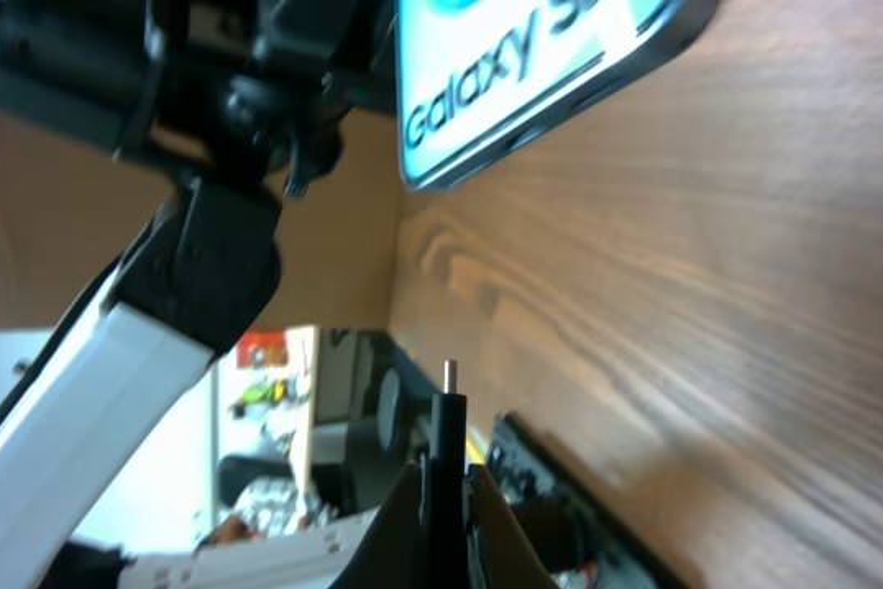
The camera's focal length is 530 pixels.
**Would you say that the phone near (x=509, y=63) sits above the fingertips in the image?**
yes

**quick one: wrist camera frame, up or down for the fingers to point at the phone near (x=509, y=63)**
up

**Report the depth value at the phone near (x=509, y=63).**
3.2 in

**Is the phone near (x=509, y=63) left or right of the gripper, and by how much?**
0.4 in to the right

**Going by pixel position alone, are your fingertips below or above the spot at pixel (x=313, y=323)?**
below

